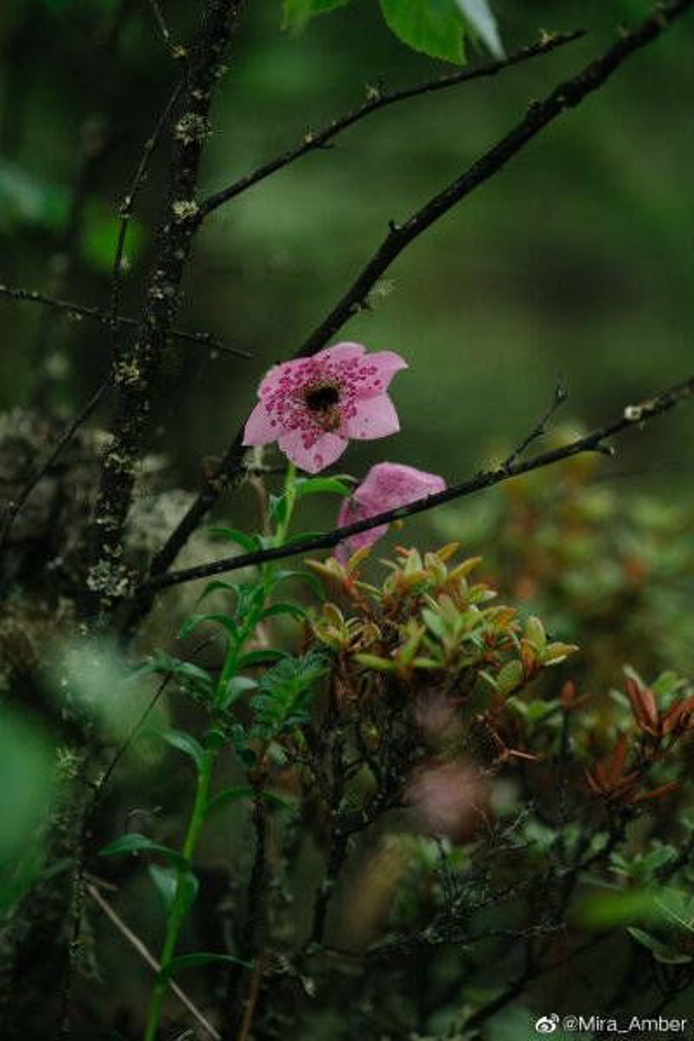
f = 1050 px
* **depth of the green flower stem located at (x=212, y=755) (centimetres):** 48.9
* **measured depth of the bare branch fork located at (x=384, y=103) (centimetres):** 45.2
* **estimated 3D distance, the green leaf located at (x=248, y=793) to the green flower stem located at (x=212, y=755) (centimetres):** 3.6
